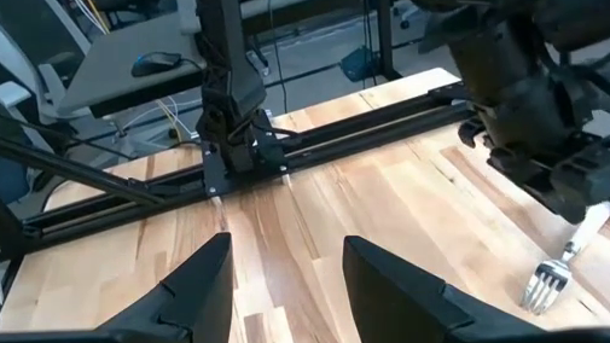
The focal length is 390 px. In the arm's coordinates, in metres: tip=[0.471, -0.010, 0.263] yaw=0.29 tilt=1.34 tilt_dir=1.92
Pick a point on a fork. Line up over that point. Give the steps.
Fork: at (550, 278)
Going straight down, the gripper lands: below the image
Gap right in the image ≈ 0.197 m
Gap up in the image ≈ 0.164 m
Image right, in the arm's axes = (cos(yaw), sin(yaw)) = (cos(0.29), sin(0.29)) = (0.958, 0.286)
Image up, in the arm's axes = (-sin(yaw), cos(yaw)) = (-0.286, 0.958)
Move = gap right · image right + gap up · image up = 0.197 · (0.958, 0.286) + 0.164 · (-0.286, 0.958) = (0.142, 0.213) m
Goal = tip + move = (0.471, -0.010) + (0.142, 0.213) = (0.613, 0.203) m
Distance to move = √(0.142² + 0.213²) = 0.256 m
Already lined up (within 0.02 m)? 0.256 ≥ 0.02, so no
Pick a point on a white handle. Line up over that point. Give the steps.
White handle: at (596, 225)
Going straight down, the gripper lands: below the image
Gap right in the image ≈ 0.275 m
Gap up in the image ≈ 0.222 m
Image right, in the arm's axes = (cos(yaw), sin(yaw)) = (cos(0.29), sin(0.29)) = (0.958, 0.286)
Image up, in the arm's axes = (-sin(yaw), cos(yaw)) = (-0.286, 0.958)
Move = gap right · image right + gap up · image up = 0.275 · (0.958, 0.286) + 0.222 · (-0.286, 0.958) = (0.200, 0.291) m
Goal = tip + move = (0.471, -0.010) + (0.200, 0.291) = (0.671, 0.281) m
Distance to move = √(0.200² + 0.291²) = 0.353 m
Already lined up (within 0.02 m)? 0.353 ≥ 0.02, so no
